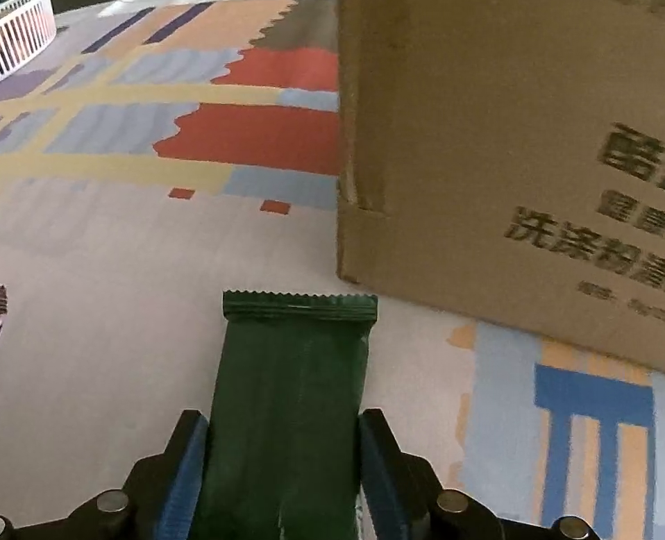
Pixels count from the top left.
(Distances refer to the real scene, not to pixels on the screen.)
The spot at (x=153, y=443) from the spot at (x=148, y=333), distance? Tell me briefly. Approximately 4.5 centimeters.
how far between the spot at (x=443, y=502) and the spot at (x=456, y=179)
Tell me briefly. 7.7 centimeters
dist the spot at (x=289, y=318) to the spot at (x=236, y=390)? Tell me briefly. roughly 2.8 centimeters
